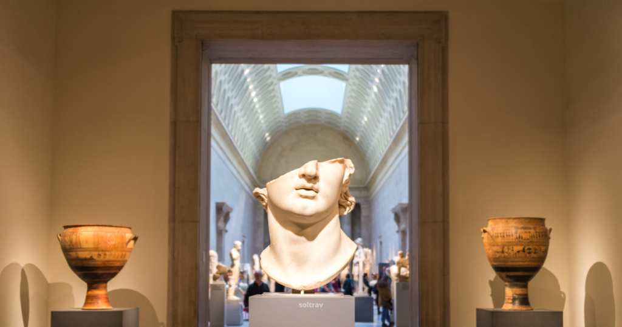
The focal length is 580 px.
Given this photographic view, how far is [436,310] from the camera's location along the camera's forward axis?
7332mm

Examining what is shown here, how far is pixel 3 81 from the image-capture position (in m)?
6.50

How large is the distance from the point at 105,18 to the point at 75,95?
112 centimetres

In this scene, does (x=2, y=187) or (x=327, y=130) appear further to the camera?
(x=327, y=130)

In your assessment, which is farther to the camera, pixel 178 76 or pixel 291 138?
pixel 291 138

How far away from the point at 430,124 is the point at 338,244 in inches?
116

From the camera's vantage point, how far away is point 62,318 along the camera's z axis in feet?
19.1

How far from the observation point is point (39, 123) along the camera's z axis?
738 centimetres

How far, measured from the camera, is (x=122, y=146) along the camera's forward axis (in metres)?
7.70

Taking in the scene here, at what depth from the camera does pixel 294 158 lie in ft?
96.9

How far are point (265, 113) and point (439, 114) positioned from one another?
1727cm

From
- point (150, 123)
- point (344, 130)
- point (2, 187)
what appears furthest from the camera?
point (344, 130)

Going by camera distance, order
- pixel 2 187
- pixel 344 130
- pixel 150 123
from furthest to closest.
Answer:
pixel 344 130 → pixel 150 123 → pixel 2 187

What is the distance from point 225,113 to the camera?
1986cm

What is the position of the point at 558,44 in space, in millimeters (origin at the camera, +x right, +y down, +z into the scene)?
(3358, -1611, 7848)

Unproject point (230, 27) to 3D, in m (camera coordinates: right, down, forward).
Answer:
(-1.09, -1.83, 7.82)

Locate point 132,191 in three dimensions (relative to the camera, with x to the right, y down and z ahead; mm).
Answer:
(-2351, 371, 7602)

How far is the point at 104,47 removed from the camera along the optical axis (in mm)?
7852

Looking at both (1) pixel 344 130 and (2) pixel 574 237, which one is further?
(1) pixel 344 130

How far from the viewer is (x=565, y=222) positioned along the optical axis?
7605mm

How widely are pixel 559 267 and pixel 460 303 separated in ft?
4.59

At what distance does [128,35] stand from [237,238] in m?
19.5

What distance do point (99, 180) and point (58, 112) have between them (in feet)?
3.61
